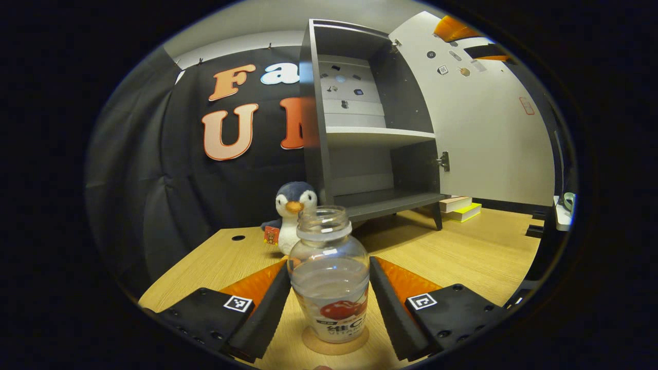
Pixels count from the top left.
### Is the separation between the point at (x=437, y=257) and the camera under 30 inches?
Yes.

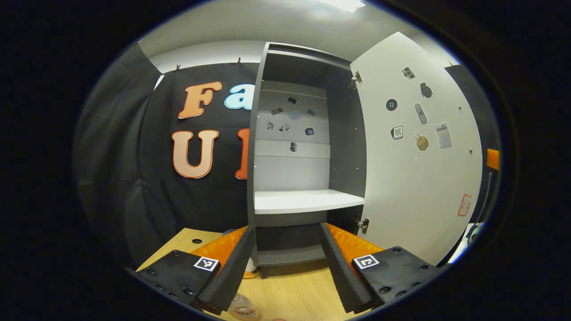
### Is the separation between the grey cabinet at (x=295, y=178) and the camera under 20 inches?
No.

